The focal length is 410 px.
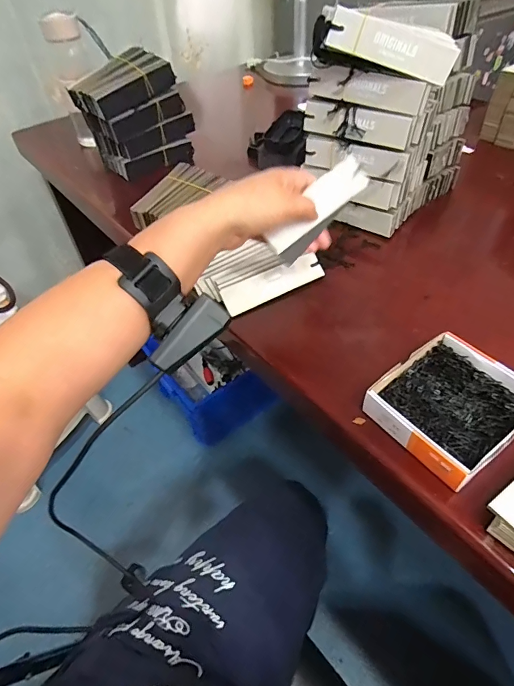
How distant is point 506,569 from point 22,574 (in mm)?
1014

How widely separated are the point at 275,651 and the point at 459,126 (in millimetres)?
687

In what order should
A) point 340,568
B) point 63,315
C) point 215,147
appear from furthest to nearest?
point 215,147 > point 340,568 > point 63,315

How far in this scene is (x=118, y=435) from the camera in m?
1.202

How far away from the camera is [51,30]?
0.671m

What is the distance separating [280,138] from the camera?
68.4 centimetres

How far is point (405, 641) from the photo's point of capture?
83.0cm

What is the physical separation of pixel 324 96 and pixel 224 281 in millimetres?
239

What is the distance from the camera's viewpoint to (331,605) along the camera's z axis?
0.891m

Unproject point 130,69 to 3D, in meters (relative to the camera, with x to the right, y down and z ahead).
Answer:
(-0.187, -0.402, 0.606)

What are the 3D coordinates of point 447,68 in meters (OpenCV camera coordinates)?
(0.189, -0.273, 0.409)

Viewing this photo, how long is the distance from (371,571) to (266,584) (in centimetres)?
54.5

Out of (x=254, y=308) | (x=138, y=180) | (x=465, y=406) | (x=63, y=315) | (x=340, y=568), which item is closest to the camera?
(x=63, y=315)

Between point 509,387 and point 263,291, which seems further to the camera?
point 263,291

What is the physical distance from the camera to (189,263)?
320mm

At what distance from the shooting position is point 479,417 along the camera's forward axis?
345 millimetres

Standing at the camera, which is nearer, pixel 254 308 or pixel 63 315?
pixel 63 315

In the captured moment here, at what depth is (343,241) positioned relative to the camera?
1.785 ft

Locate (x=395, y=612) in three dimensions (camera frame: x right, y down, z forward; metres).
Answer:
(0.287, 0.557, 0.850)

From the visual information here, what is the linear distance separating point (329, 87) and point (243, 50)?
1.018 m

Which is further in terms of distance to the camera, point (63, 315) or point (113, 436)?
point (113, 436)

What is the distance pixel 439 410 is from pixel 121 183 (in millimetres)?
606

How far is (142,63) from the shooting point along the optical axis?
0.608 meters
